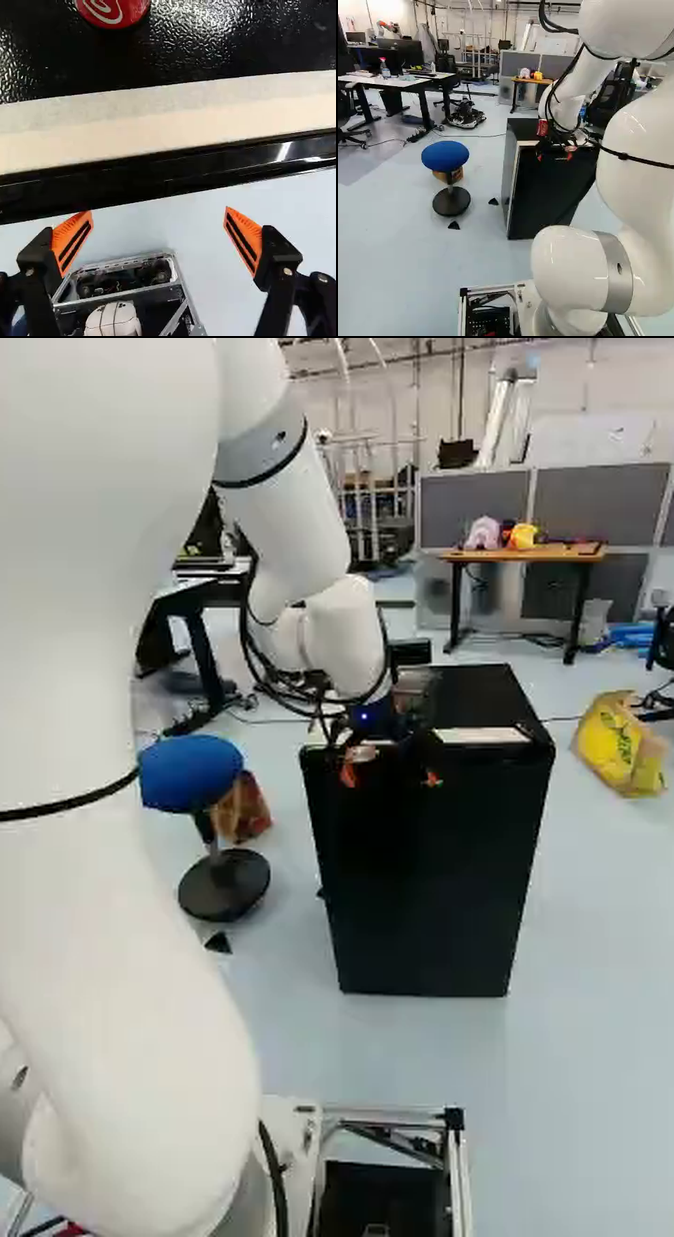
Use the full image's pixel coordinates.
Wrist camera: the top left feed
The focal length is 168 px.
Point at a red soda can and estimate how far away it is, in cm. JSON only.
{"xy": [111, 10], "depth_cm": 11.0}
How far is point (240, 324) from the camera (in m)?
1.059
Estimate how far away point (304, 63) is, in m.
0.139
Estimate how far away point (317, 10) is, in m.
0.137
